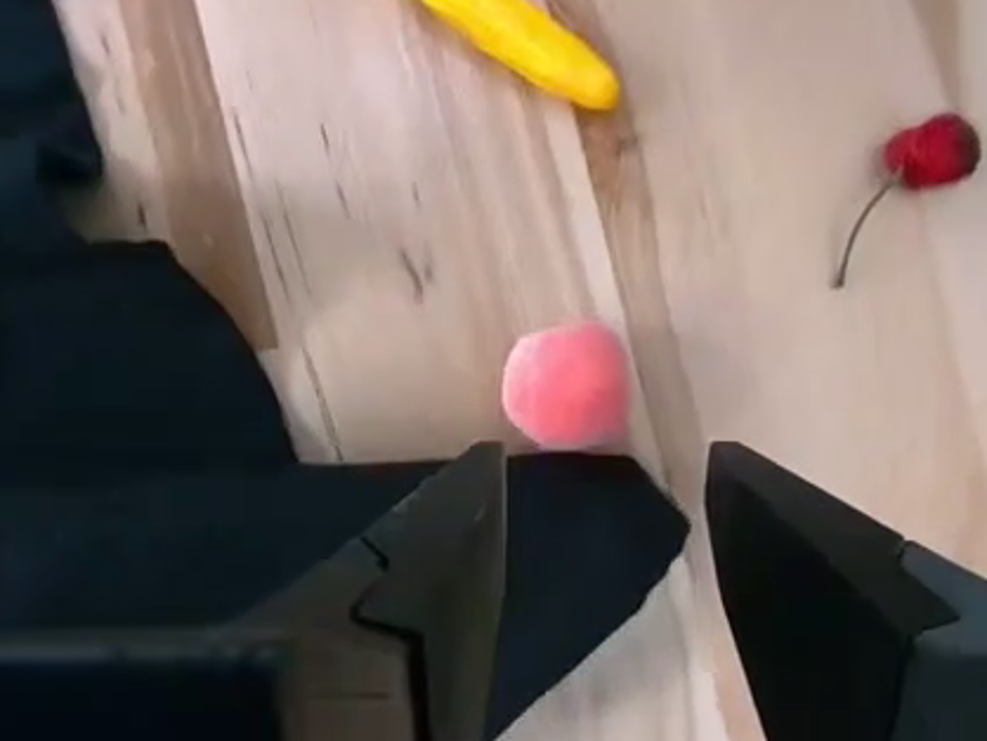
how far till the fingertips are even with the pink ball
Roughly 7.6 cm.

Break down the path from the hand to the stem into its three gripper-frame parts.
6.8 cm to the right, 0.0 cm up and 10.7 cm forward.

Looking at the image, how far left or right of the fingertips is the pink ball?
Probably 0.6 cm to the left.

